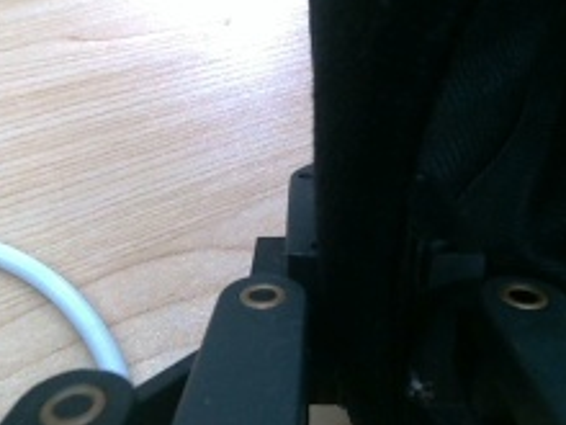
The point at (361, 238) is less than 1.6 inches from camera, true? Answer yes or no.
no
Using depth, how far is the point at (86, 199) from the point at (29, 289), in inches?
1.2
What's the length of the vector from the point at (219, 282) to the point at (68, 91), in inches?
3.4
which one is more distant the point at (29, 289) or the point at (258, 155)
point at (258, 155)
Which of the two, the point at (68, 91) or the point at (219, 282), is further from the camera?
point at (68, 91)
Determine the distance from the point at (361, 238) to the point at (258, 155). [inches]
4.3
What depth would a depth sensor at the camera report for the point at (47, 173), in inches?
6.4
